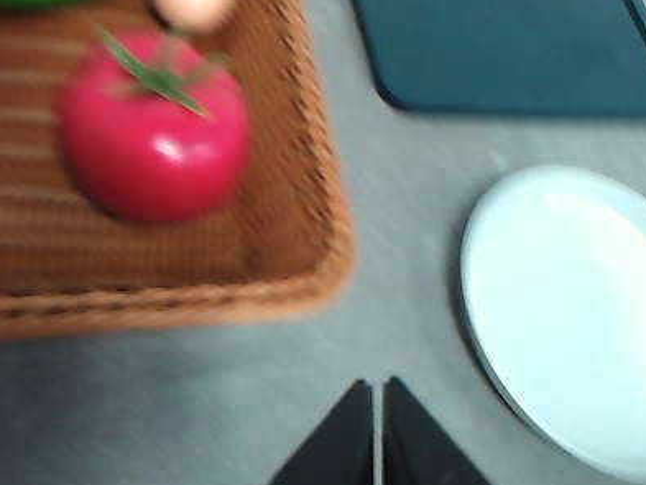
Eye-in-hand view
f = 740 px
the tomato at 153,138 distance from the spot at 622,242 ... 12.0in.
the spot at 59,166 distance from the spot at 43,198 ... 0.7in.
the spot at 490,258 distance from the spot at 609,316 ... 3.2in.
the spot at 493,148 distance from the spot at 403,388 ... 14.9in.
